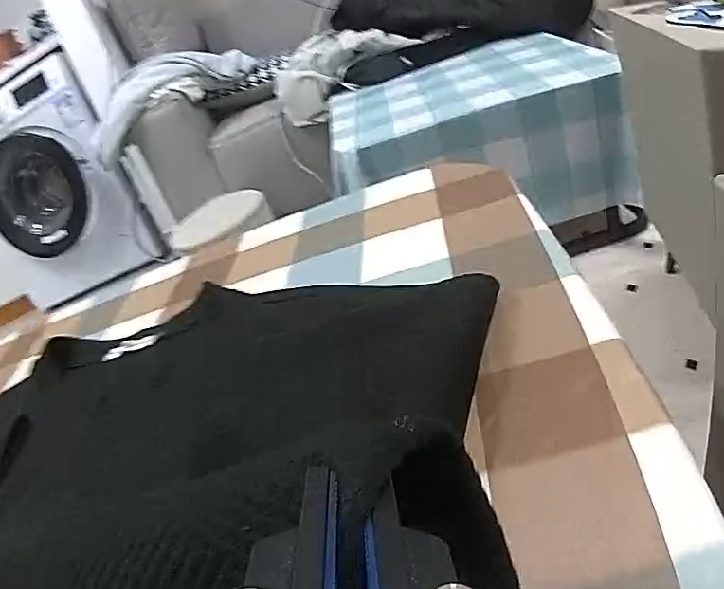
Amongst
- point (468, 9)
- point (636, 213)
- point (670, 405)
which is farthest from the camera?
point (468, 9)

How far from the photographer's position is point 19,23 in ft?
6.444

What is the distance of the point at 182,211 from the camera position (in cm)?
185.7

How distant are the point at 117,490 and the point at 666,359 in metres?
0.864

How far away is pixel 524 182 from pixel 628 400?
91.6 centimetres

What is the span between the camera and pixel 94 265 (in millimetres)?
2209

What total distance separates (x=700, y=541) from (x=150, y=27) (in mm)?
2243

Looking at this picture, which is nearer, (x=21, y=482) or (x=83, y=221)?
(x=21, y=482)

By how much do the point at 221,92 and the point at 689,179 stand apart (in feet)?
5.031

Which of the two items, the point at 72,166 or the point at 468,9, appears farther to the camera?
the point at 72,166

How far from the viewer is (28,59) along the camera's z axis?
178.2 centimetres

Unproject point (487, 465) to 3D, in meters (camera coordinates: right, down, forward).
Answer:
(0.059, 0.078, 0.255)

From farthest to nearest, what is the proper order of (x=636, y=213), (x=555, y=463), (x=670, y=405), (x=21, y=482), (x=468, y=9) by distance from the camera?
(x=468, y=9) > (x=636, y=213) > (x=670, y=405) > (x=21, y=482) > (x=555, y=463)

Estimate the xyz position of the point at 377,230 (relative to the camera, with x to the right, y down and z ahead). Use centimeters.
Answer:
(1.4, -5.5, 49.7)

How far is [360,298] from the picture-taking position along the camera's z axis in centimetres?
39.0

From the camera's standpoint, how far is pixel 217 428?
326mm

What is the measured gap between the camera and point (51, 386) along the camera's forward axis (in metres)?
0.452

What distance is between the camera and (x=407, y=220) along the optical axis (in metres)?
0.492

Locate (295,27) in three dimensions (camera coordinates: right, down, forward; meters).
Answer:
(-0.282, -1.171, 2.324)

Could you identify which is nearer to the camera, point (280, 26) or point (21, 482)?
point (21, 482)

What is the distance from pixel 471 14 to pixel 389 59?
0.970 ft

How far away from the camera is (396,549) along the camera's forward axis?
0.091 m

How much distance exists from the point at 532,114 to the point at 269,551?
1.088 meters
